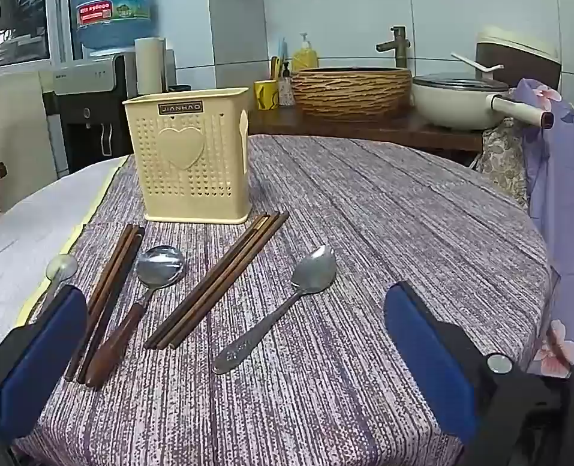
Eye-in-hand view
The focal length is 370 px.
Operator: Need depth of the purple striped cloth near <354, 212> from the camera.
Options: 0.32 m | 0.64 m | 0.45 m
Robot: 0.45 m
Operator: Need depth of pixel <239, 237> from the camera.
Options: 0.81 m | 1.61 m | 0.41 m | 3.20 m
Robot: 0.41 m
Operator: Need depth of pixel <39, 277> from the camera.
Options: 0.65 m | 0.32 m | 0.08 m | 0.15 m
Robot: 0.32 m
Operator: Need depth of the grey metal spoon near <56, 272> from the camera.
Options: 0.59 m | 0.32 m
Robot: 0.32 m
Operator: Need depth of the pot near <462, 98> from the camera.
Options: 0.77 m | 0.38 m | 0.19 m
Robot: 0.77 m
